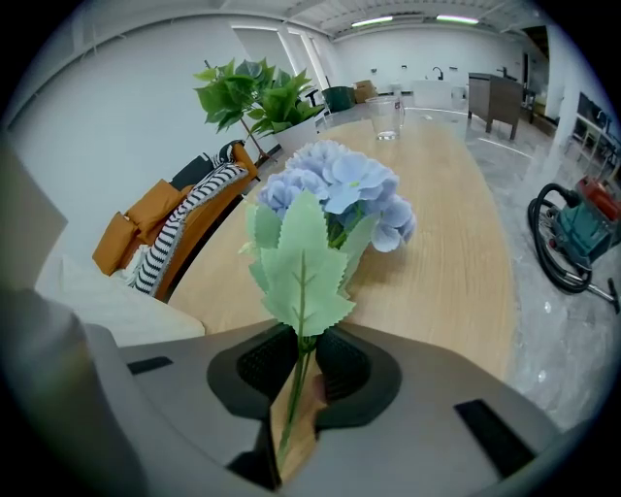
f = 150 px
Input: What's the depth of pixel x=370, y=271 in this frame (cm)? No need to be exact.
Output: Pixel x=370, y=271 lies at roughly 14 cm from the camera.
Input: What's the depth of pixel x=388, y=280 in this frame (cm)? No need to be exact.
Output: Pixel x=388, y=280 lies at roughly 13 cm from the camera.
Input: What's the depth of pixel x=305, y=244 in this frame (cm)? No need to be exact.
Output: Pixel x=305, y=244 lies at roughly 8 cm from the camera.
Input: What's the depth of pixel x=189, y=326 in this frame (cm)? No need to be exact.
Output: Pixel x=189, y=326 lies at roughly 15 cm from the camera.
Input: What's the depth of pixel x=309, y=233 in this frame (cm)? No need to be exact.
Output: Pixel x=309, y=233 lies at roughly 8 cm from the camera.
